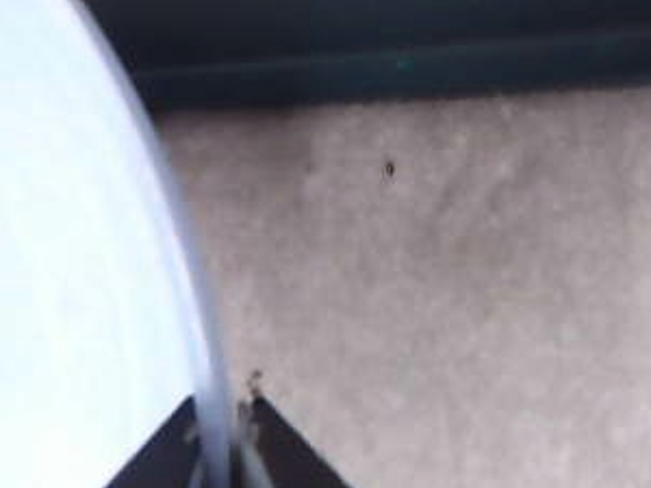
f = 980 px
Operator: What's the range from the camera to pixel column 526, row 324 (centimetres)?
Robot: 24.4 centimetres, roughly.
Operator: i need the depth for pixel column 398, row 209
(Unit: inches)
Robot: Somewhere near 10.2 inches.
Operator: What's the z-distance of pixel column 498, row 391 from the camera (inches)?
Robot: Roughly 9.7 inches.
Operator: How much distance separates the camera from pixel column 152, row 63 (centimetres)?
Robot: Approximately 28.8 centimetres.
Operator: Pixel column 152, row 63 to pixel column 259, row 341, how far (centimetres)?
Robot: I get 8.9 centimetres.
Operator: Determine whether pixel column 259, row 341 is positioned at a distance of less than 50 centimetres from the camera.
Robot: Yep
